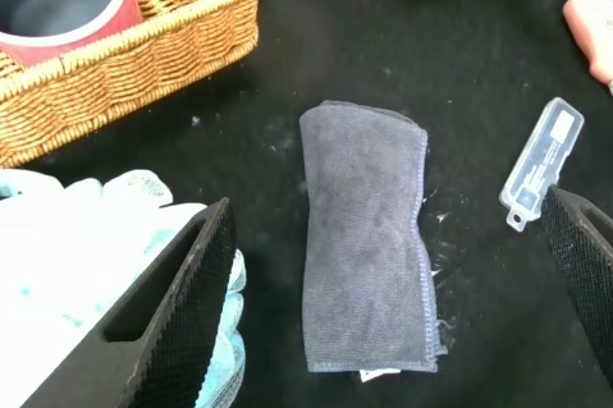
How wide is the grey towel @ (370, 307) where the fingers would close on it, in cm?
Roughly 7.6cm.
